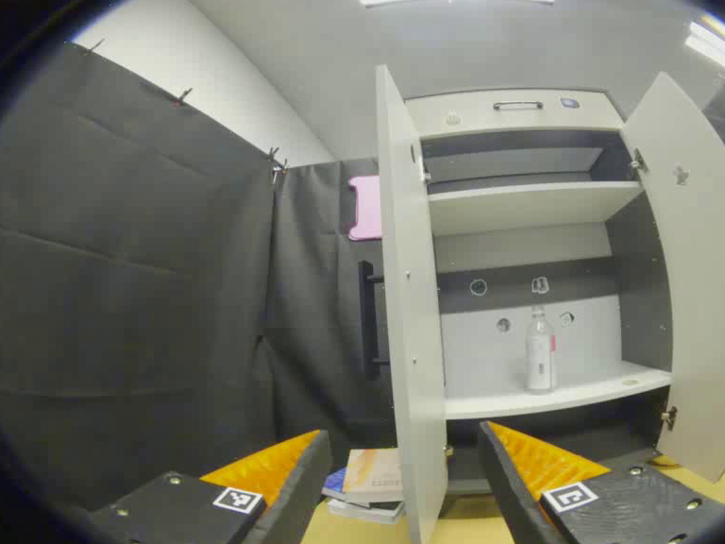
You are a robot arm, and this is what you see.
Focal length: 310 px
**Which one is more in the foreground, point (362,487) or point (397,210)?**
point (397,210)

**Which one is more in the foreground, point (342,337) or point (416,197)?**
point (416,197)

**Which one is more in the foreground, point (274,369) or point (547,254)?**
point (547,254)

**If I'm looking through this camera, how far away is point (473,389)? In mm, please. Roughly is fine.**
614

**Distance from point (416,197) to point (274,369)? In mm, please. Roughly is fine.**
963

